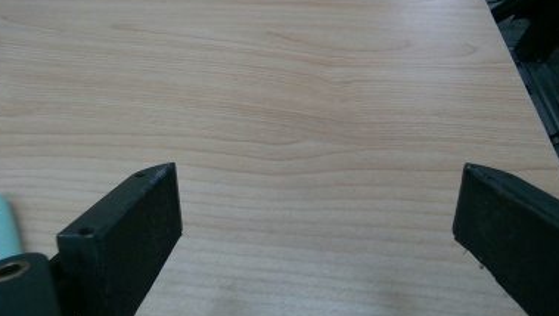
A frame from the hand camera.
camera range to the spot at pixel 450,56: 20.0 cm
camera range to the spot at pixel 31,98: 19.4 cm
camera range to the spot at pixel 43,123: 18.1 cm
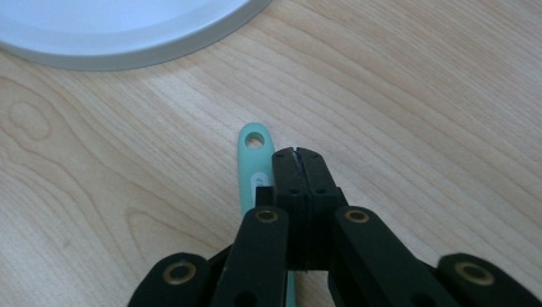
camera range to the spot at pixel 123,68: 13.0 cm
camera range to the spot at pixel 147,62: 12.9 cm
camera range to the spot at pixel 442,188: 11.7 cm
